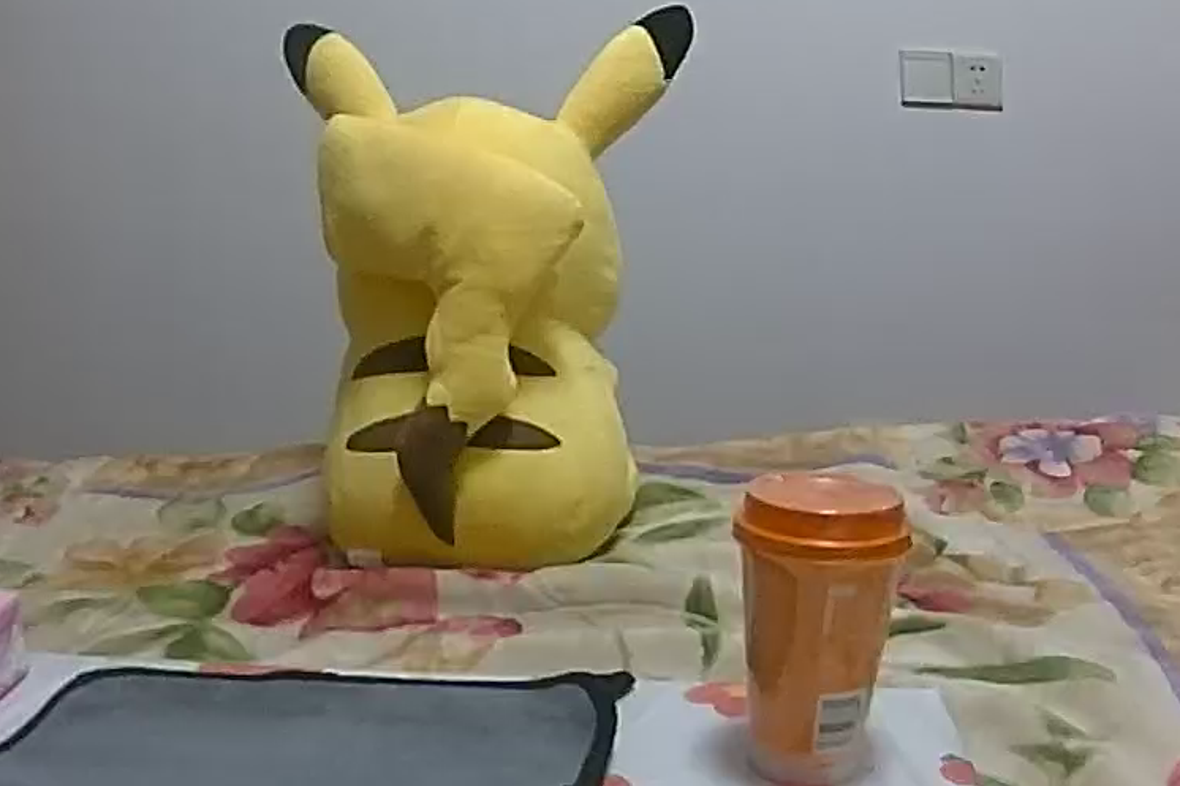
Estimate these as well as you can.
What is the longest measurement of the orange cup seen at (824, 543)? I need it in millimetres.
It's 143 millimetres long.

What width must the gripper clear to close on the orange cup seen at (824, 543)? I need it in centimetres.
Maybe 6.5 centimetres.

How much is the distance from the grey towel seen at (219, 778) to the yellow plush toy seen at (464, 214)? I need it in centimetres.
roughly 44.1 centimetres

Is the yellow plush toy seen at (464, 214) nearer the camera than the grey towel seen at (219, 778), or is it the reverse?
The grey towel is nearer.

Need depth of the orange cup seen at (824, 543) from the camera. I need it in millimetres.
Somewhere near 483 millimetres.

